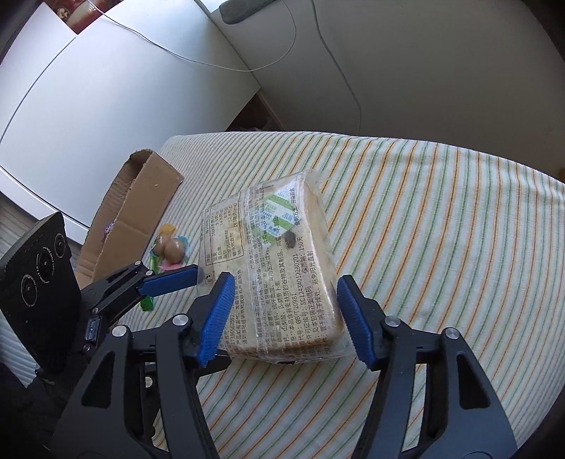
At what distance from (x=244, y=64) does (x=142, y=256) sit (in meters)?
0.60

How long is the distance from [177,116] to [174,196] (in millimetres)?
304

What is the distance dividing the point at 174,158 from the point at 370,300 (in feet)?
1.24

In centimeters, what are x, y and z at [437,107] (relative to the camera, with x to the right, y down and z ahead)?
(34.8, -25.7, 34.3)

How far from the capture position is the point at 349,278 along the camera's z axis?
0.10 metres

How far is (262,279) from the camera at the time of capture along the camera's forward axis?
0.368 feet

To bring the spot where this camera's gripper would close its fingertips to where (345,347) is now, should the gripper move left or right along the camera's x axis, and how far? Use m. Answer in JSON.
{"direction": "right", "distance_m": 0.030}

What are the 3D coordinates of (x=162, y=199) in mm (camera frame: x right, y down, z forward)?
(-167, -30, 264)

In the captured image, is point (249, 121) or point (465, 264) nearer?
point (465, 264)

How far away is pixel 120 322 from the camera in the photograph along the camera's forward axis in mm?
224

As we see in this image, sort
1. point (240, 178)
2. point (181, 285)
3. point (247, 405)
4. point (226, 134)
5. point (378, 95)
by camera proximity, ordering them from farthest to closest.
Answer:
point (378, 95), point (226, 134), point (240, 178), point (181, 285), point (247, 405)

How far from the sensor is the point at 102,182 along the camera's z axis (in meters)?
0.35

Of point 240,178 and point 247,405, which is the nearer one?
point 247,405

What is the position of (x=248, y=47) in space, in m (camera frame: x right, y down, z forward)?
(-0.096, -0.484, 0.451)

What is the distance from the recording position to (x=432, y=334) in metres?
0.06

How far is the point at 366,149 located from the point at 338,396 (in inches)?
7.22

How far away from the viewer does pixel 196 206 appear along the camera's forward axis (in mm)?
240

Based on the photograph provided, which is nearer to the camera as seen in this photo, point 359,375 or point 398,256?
point 359,375

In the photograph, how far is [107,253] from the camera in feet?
0.67

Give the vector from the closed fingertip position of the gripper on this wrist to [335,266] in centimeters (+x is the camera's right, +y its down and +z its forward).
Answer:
(3.3, -0.7, 0.9)

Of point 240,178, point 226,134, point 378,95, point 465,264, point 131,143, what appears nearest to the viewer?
point 465,264

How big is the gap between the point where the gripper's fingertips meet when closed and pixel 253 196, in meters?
0.06

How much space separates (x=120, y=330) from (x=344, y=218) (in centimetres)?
14.8

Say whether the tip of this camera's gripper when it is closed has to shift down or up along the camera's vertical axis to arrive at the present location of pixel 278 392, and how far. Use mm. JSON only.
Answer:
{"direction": "down", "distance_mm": 80}

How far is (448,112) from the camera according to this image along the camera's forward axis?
333 mm

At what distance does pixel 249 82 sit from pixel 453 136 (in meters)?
0.60

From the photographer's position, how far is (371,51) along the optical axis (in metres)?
0.32
